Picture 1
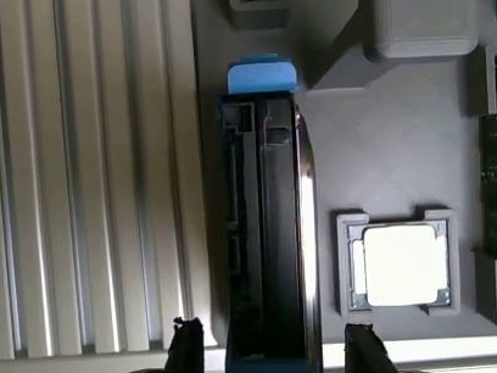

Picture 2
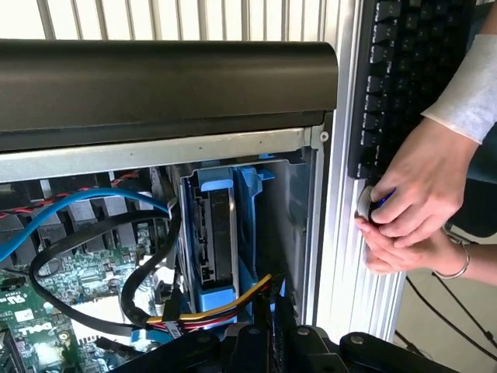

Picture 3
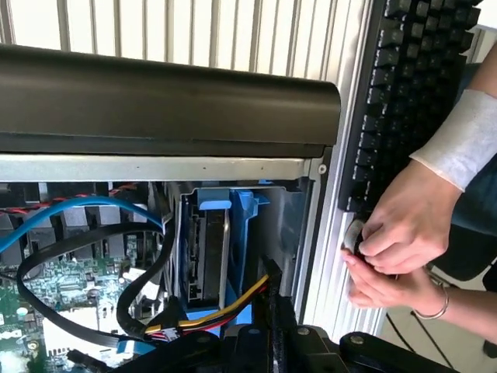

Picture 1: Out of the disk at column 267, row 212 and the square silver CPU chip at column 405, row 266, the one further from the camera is the square silver CPU chip.
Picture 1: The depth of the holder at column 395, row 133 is twenty-six centimetres.
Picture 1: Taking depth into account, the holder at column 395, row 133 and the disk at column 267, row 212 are seventeen centimetres apart.
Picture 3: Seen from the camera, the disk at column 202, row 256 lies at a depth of seventeen centimetres.
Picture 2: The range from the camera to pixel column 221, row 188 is sixteen centimetres.
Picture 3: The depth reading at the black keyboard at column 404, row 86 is thirty-two centimetres.
